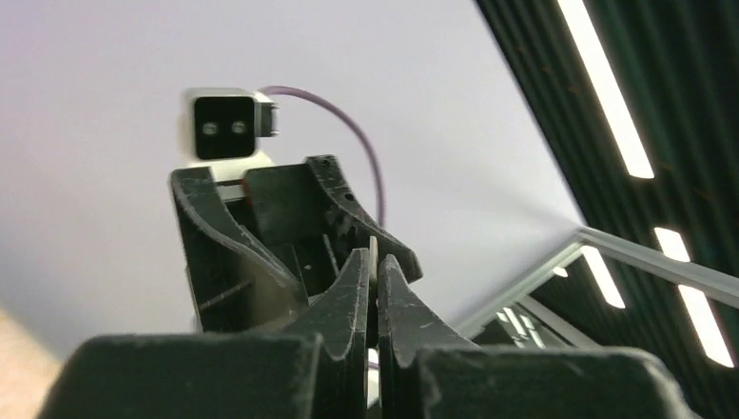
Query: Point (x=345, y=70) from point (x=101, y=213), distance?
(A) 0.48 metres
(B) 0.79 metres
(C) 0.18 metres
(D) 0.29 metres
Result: A
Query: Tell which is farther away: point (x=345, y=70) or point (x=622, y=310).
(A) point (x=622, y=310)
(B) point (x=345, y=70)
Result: A
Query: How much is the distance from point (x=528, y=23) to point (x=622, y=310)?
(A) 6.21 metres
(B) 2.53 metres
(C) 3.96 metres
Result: B
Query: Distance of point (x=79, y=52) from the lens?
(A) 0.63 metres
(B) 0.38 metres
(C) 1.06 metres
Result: A
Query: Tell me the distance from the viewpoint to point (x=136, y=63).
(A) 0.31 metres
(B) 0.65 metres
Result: B
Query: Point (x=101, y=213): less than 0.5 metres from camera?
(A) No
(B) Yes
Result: A
